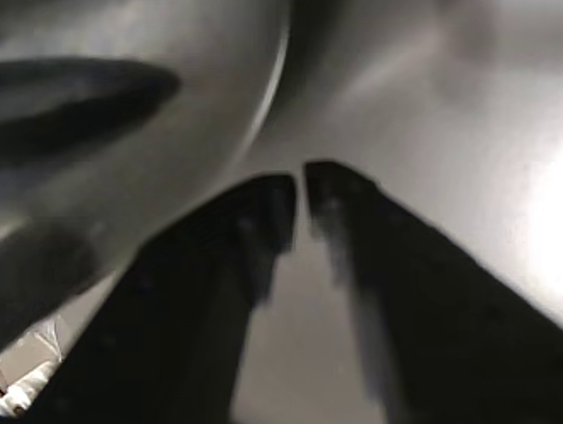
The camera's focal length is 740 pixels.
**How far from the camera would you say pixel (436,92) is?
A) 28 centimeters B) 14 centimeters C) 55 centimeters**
B

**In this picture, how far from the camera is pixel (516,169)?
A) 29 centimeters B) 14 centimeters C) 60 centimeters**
B

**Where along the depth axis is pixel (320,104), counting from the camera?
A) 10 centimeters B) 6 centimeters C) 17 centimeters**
C

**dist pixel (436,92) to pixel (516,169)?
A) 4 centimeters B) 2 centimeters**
B

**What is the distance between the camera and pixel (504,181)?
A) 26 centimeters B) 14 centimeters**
B

